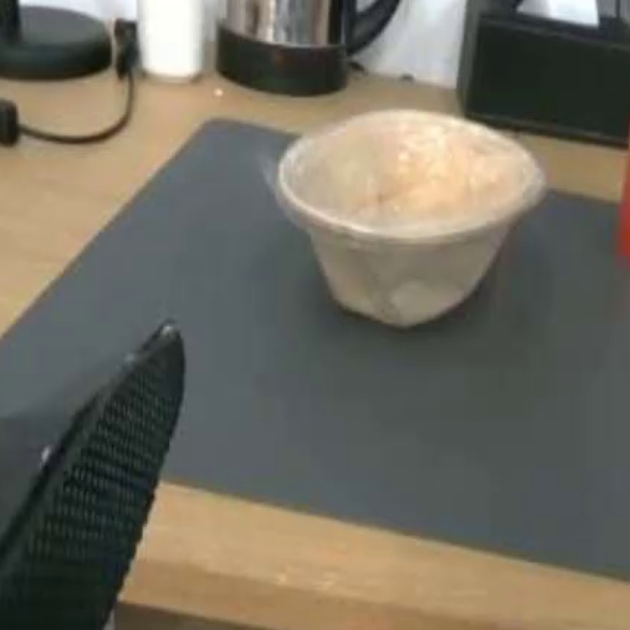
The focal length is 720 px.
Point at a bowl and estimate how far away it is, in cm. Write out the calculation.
Location: (409, 197)
Opposite edges: (371, 114), (470, 293)
Apparent size = √((470 - 371)² + (293 - 114)²) = 205 px
Physical size ≈ 13.6 cm
Depth = focal length · physical size / apparent size = 720 · 13.6 / 205 = 47.8 cm
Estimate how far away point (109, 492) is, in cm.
9.6
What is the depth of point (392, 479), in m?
0.347
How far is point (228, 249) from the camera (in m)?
0.495
